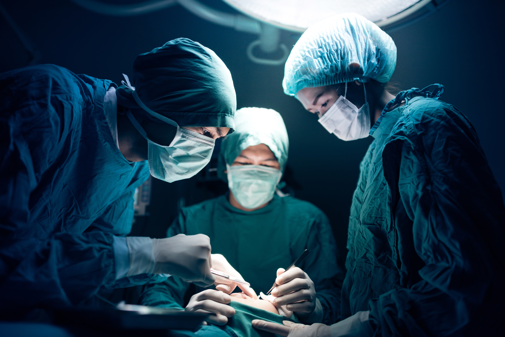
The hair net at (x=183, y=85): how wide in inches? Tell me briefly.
The real-world width of the hair net at (x=183, y=85) is close to 9.6 in.
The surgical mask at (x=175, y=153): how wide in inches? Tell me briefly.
The real-world width of the surgical mask at (x=175, y=153) is close to 5.8 in.
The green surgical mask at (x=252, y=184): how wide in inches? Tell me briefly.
The real-world width of the green surgical mask at (x=252, y=184) is close to 6.5 in.
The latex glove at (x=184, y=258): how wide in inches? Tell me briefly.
The real-world width of the latex glove at (x=184, y=258) is close to 3.6 in.
